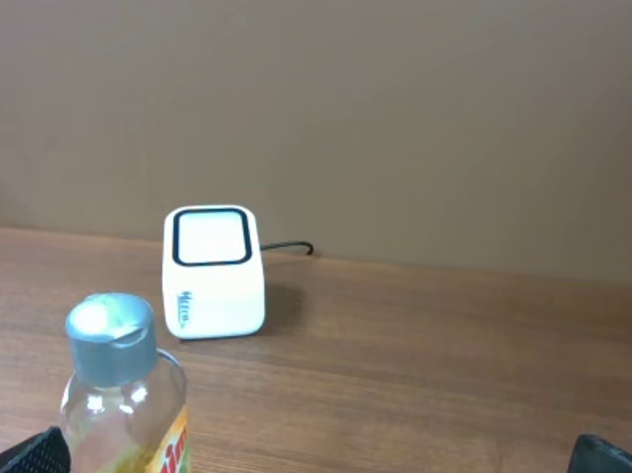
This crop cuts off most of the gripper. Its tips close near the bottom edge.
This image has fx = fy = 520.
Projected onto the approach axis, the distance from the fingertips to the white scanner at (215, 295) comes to 13.1 inches.
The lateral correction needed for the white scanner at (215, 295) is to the left.
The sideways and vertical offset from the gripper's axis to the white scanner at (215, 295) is 3.6 inches to the left and 5.4 inches down.
